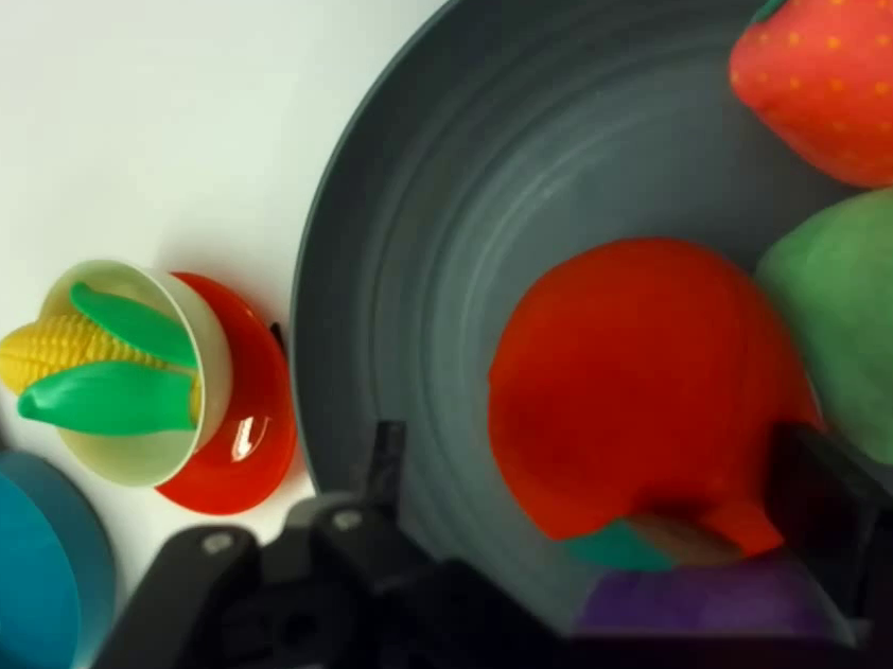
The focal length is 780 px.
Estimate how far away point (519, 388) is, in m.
0.171
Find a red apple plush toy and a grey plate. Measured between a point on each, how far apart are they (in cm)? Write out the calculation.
Red apple plush toy: at (642, 385), depth ≈ 15.9 cm
Grey plate: at (403, 215), depth ≈ 24.5 cm
Gap in the image plane ≈ 7.3 cm
Depth gap = 24.5 − 15.9 = 8.6 cm
Distance = √(gap in the image plane² + depth gap²) = √(7.3² + 8.6²) = 11.3 cm
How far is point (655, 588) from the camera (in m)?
0.191
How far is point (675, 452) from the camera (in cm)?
15.8
